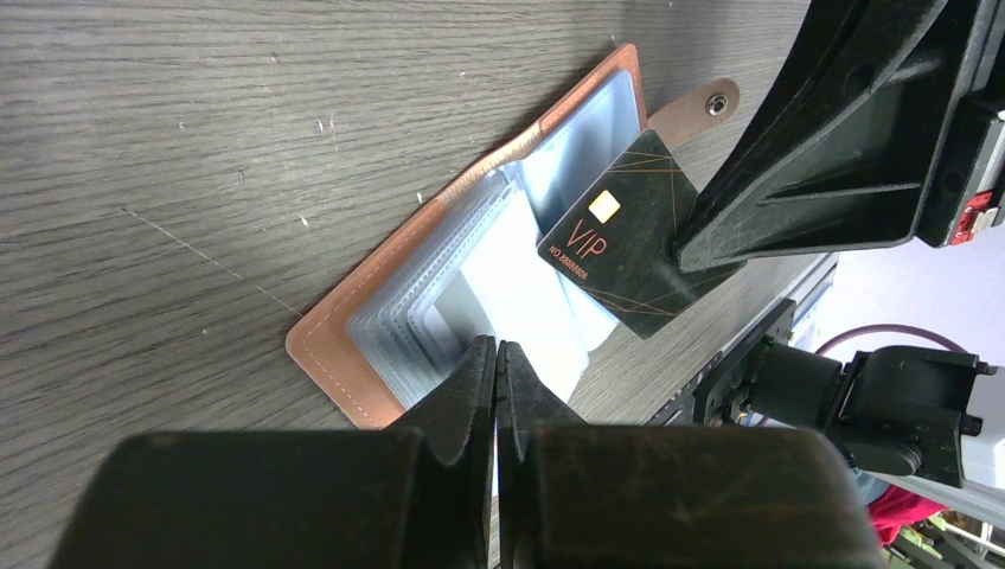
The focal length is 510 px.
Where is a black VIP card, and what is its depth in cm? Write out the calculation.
Pixel: (605, 245)
Edge pixels: (594, 297), (697, 194)
Size in the image = √((697 - 594)² + (297 - 194)²) = 146 px
Physical size ≈ 5.3 cm
Depth = focal length × physical size / size in the image = 510 × 5.3 / 146 = 18.5 cm
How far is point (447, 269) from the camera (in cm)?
13.6
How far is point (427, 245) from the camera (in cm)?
14.2
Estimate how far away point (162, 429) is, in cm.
11.3
